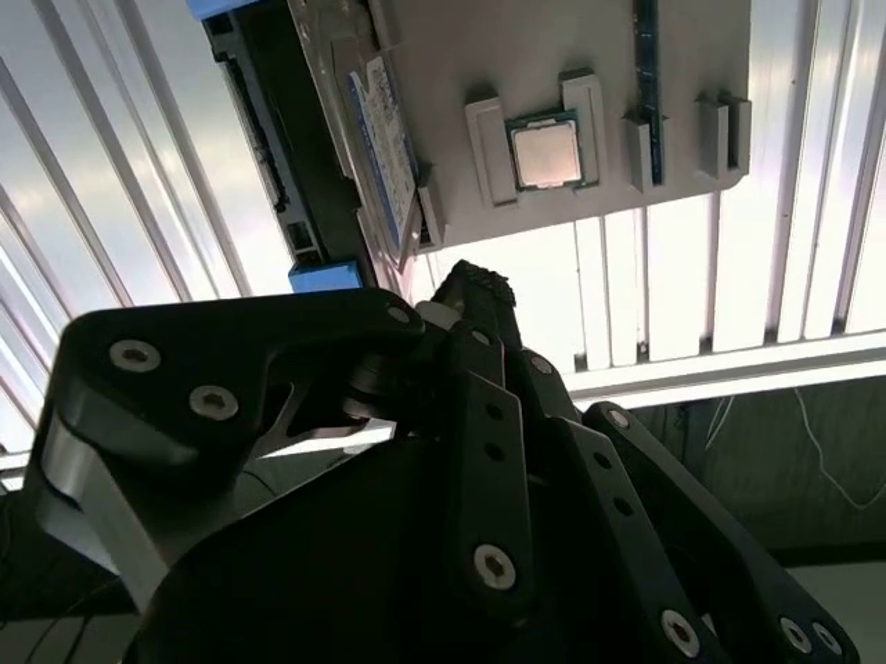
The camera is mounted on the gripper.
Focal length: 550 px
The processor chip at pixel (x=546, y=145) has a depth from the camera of 0.275 m.
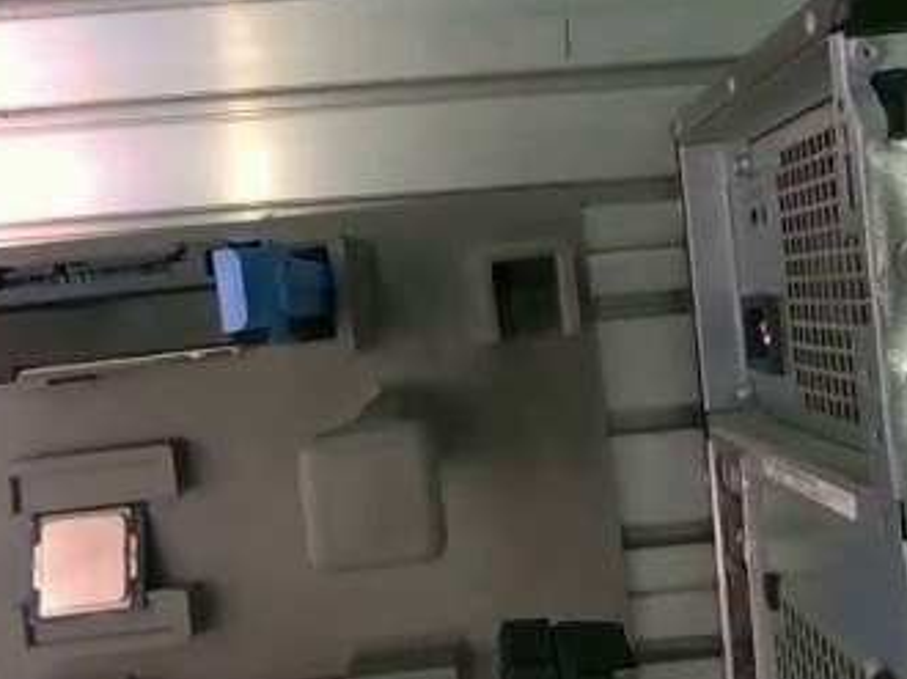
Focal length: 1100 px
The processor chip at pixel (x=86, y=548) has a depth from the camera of 0.356 m.
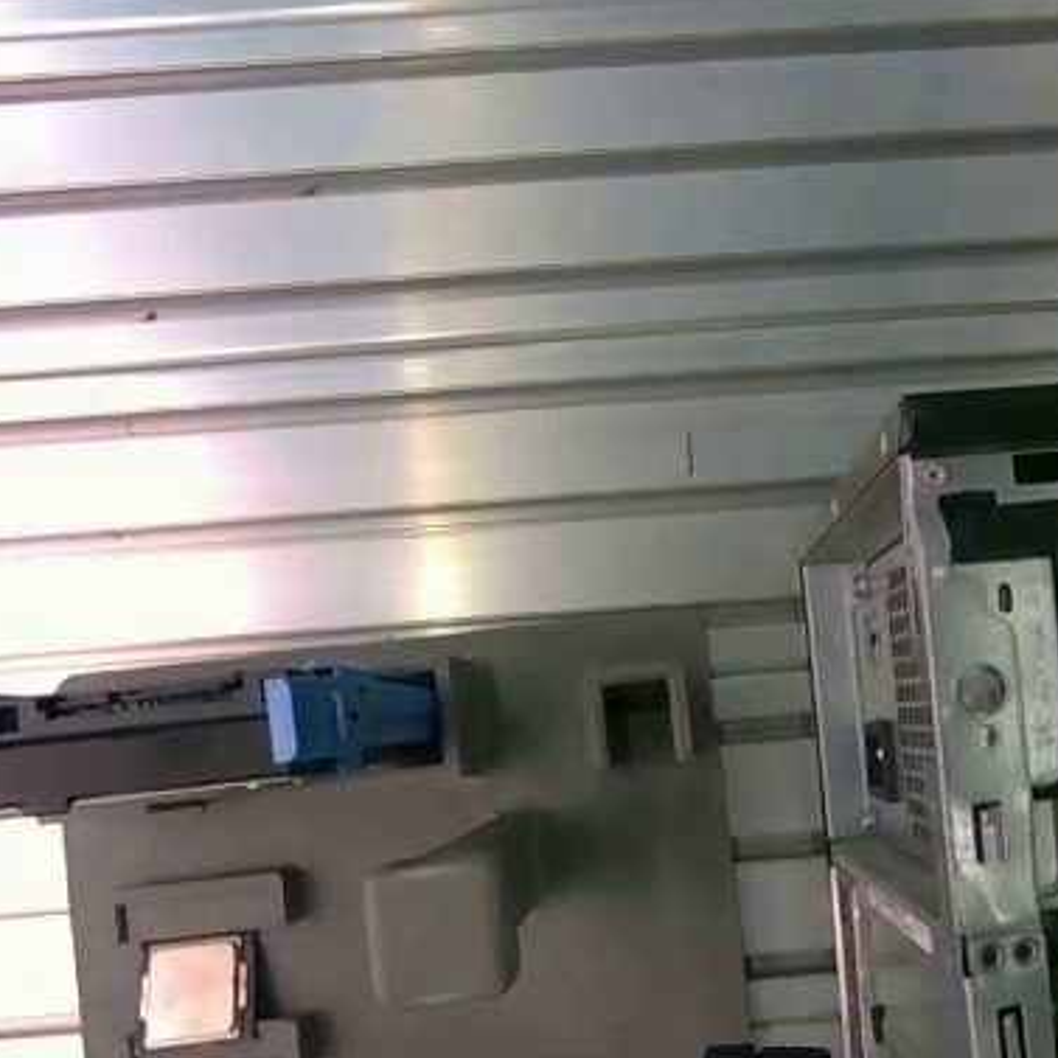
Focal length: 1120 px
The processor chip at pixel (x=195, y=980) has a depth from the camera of 0.355 m.
